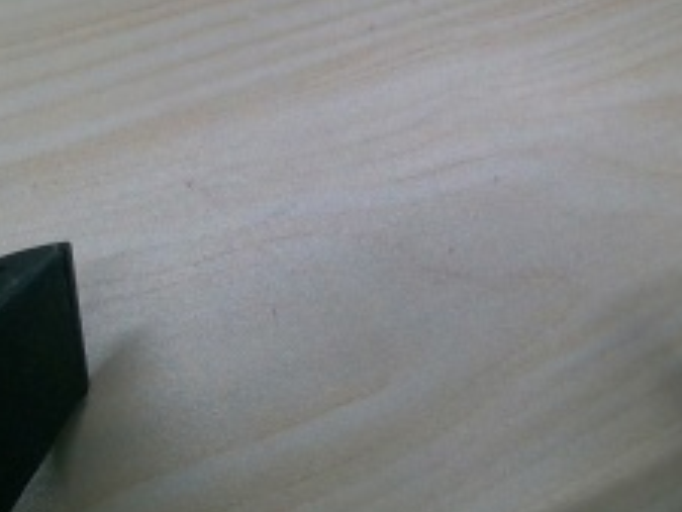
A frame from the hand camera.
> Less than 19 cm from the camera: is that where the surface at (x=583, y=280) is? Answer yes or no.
Yes.
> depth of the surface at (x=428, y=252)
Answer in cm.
10.8 cm.
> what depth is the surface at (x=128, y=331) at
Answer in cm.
10.3 cm.
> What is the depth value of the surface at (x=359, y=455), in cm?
9.5 cm.
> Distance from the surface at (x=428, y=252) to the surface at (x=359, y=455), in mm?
34 mm.
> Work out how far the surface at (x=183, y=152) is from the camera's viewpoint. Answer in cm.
11.7 cm.
